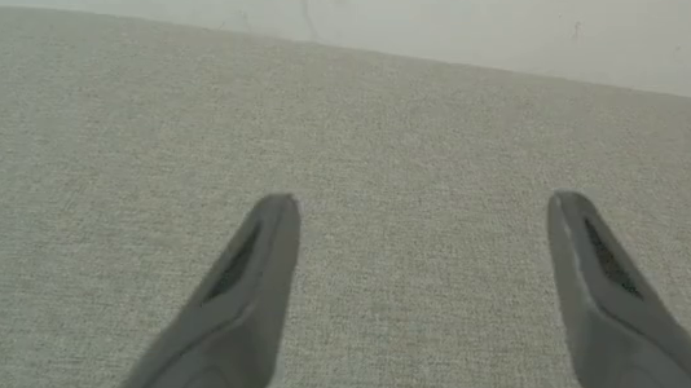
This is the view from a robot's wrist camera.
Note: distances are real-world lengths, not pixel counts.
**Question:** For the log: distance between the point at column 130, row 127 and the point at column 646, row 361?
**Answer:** It's about 31.6 cm.

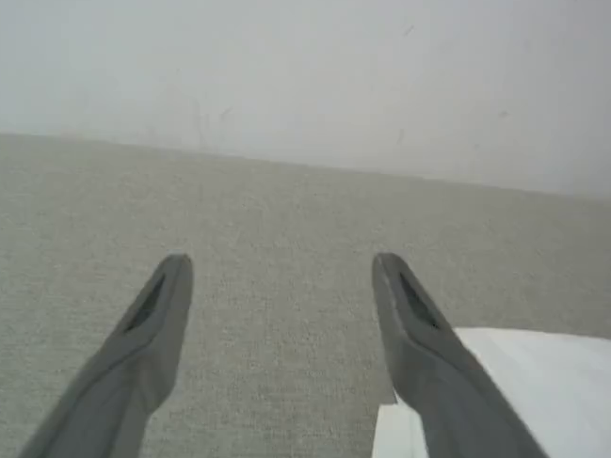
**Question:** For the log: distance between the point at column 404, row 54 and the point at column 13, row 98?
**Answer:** It's about 47.1 cm.

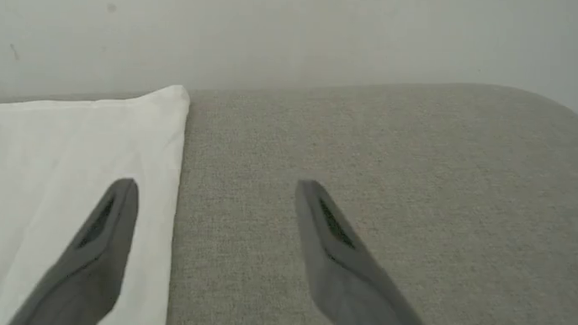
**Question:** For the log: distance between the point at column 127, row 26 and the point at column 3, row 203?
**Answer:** It's about 28.1 cm.

